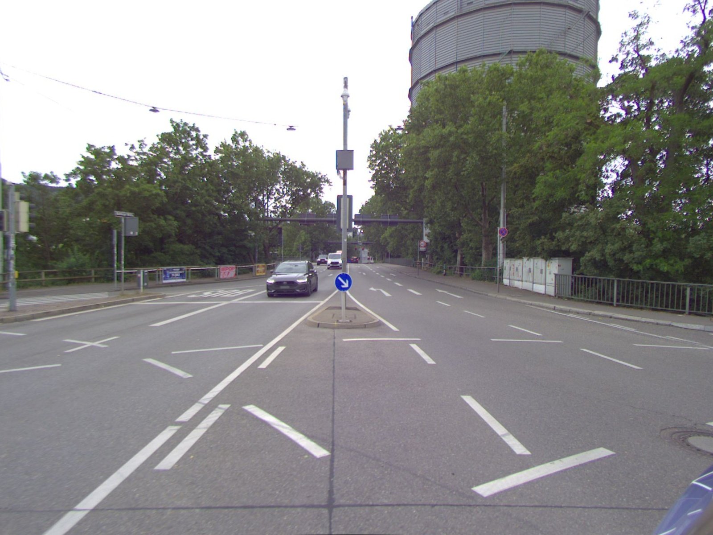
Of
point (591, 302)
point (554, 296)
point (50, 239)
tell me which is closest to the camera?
point (591, 302)

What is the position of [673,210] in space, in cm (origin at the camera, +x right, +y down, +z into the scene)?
(1108, -194, 1562)

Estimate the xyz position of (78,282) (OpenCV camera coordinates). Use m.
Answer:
(-16.17, 0.83, 25.51)

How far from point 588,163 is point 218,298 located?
1505 cm

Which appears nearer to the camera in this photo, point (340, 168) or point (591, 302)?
point (340, 168)

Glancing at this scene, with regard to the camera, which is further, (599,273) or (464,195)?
(464,195)

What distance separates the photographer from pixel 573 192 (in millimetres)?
20147

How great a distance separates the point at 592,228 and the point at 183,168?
29543 millimetres

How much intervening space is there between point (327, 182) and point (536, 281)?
32893mm

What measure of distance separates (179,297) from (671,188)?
67.3 ft

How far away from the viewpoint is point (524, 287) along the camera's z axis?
21762 millimetres

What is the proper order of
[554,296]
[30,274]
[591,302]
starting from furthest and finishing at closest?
[30,274]
[554,296]
[591,302]

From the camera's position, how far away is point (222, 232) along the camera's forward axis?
143ft

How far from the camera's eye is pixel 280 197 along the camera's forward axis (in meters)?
52.3

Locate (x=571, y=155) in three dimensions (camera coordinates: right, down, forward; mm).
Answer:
(10105, -5041, 20867)

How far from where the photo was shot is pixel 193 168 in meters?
34.8

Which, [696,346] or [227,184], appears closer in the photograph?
[696,346]

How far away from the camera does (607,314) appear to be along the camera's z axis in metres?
14.1

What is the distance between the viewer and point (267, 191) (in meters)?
49.9

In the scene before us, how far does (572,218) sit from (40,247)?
33.2 m

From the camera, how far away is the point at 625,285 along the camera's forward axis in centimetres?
1730

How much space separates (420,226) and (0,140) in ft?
130

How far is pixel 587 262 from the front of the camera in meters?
16.8
